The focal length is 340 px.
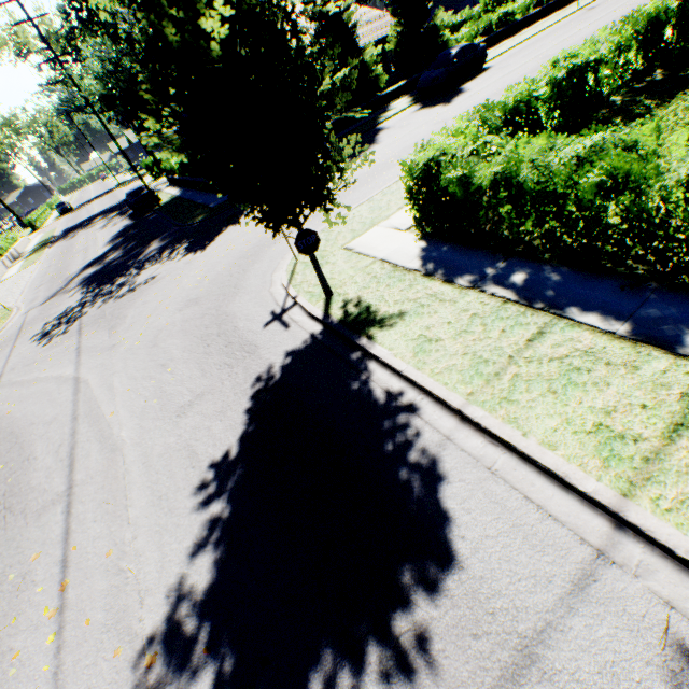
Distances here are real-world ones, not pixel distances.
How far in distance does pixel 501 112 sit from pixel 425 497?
8311 millimetres

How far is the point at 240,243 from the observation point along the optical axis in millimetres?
12766

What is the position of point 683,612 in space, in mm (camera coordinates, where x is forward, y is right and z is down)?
(2615, 2570, 2031)

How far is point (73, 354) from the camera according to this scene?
34.5ft

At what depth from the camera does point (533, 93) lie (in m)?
7.92

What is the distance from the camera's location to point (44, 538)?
5.40 m

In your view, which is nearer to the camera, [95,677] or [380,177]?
[95,677]

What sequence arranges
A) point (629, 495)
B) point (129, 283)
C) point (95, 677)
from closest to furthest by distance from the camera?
1. point (629, 495)
2. point (95, 677)
3. point (129, 283)

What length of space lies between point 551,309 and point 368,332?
9.42ft

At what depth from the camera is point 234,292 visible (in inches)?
384

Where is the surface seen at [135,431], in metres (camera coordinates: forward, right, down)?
(6.63, -4.03, 1.67)

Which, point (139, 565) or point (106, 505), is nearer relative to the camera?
point (139, 565)

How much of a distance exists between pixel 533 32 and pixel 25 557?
3663 cm

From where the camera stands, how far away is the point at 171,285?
12023 mm

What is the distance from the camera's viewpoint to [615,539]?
3.05 m

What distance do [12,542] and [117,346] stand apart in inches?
212

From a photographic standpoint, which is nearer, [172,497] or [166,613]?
[166,613]

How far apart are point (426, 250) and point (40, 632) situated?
8.62 metres

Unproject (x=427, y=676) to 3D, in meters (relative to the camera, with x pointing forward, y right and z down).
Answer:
(2.83, 0.68, 2.72)

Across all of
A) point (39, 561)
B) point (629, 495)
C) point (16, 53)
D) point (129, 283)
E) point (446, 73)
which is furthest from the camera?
point (16, 53)

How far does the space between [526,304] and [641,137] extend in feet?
7.78

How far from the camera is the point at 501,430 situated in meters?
4.02

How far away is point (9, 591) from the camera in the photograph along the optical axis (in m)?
4.89
